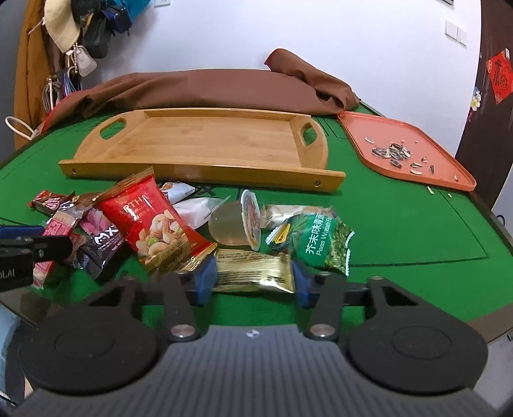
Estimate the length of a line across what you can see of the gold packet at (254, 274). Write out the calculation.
Physical size ≈ 2.6 cm
Endpoints: (254, 251), (254, 291)
Size in pixels = 291 - 251 = 40 px
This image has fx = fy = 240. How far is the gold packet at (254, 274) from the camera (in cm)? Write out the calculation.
Distance = focal length × physical size / size in pixels = 240 × 2.6 / 40 = 15.6 cm
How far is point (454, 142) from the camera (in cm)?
102.7
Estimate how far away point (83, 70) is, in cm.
65.0
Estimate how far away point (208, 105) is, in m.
0.545
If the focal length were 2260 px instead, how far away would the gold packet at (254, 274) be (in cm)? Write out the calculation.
Distance = focal length × physical size / size in pixels = 2260 × 2.6 / 40 = 146.9 cm
